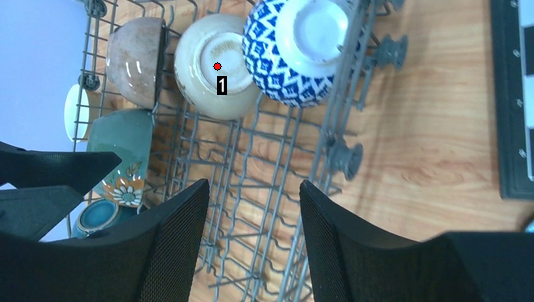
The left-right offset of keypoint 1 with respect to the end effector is 3.9 centimetres left.
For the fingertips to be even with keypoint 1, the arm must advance 14.6 centimetres.
